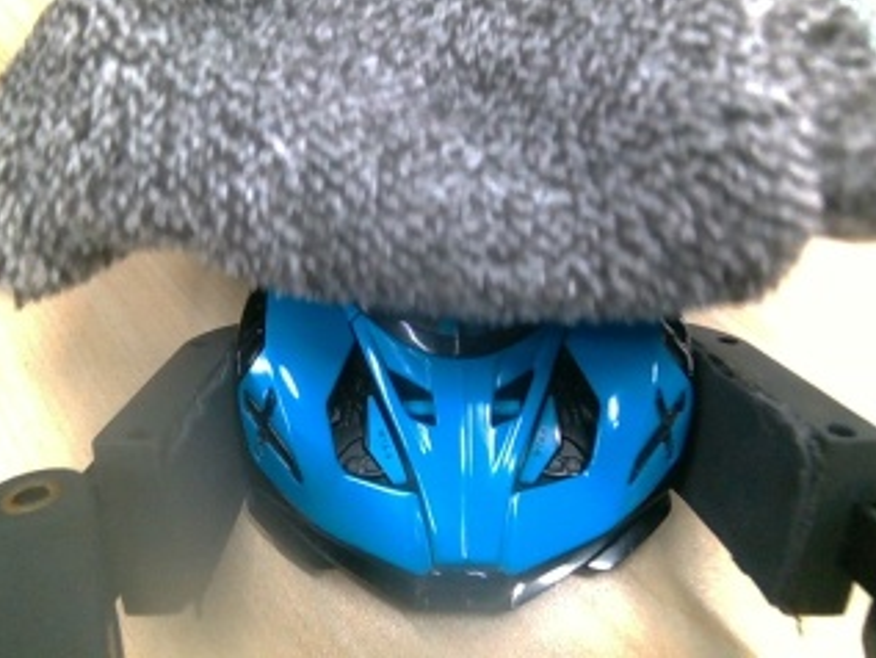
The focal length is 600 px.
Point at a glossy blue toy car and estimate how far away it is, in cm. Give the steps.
Position in the image: (465, 446)
Opposite edges: (248, 443), (667, 472)
Apparent span = sqrt((667 - 248)^2 + (472 - 443)^2) = 420 px
Physical span: about 5.2 cm
Distance from the camera = focal length * physical span / apparent span = 600 * 5.2 / 420 = 7.4 cm
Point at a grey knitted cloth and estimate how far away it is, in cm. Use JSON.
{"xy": [471, 156], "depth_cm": 6.9}
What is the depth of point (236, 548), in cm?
9.7
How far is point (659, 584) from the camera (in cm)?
9.4
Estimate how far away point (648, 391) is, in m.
0.07
